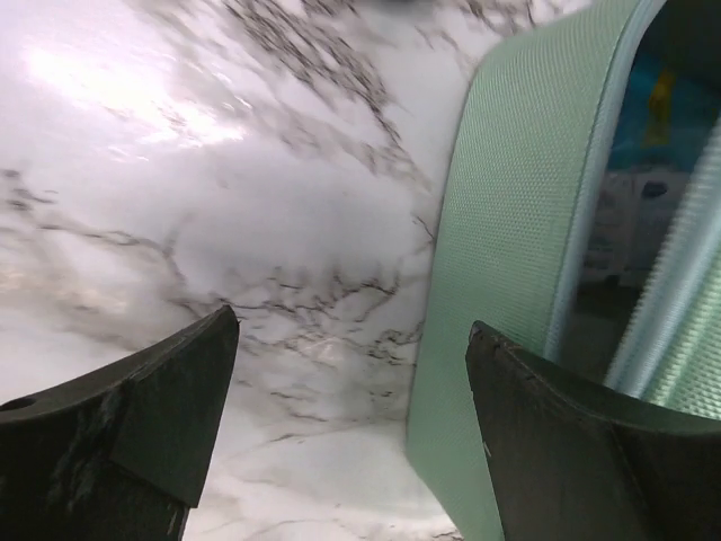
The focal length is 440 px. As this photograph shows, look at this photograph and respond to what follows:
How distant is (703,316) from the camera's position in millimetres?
97

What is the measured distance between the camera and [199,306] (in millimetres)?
173

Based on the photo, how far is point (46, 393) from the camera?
3.42 inches

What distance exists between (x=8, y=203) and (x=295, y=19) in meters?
0.12

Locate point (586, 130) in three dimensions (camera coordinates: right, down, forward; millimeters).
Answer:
(62, -41, 123)

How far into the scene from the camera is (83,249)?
155 millimetres

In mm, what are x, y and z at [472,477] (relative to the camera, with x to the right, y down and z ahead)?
(41, 76, 164)

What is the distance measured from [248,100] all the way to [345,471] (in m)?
0.17

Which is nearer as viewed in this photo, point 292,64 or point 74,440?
point 74,440

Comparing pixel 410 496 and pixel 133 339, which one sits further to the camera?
pixel 410 496

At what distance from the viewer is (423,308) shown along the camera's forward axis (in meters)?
0.21

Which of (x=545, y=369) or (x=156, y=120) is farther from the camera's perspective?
(x=156, y=120)

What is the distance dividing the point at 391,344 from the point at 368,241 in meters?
0.05

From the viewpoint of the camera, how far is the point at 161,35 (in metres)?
0.15

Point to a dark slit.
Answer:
(631,225)

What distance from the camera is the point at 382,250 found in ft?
0.63

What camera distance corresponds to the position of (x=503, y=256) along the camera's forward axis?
15.2cm

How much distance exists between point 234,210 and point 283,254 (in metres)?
0.03
